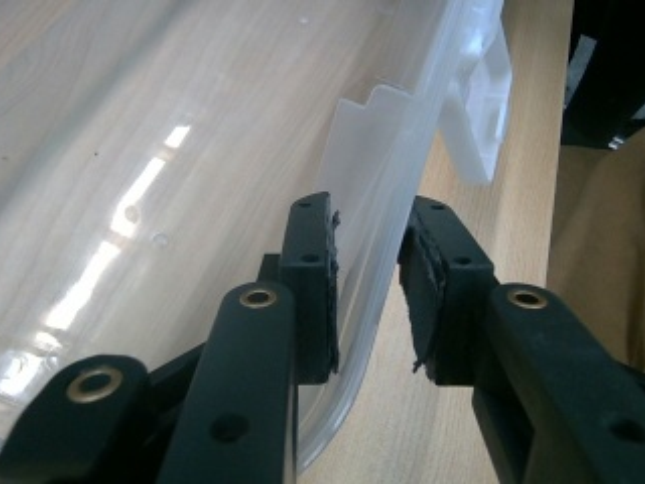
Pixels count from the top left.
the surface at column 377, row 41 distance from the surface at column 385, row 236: 210 mm
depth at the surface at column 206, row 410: 55 mm
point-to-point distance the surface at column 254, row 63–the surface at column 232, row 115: 40 mm
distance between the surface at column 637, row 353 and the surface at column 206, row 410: 197 mm
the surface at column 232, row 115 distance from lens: 220 mm
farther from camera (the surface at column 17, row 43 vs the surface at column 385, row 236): The surface at column 17, row 43
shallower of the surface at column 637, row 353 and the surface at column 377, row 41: The surface at column 637, row 353
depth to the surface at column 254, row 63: 239 mm
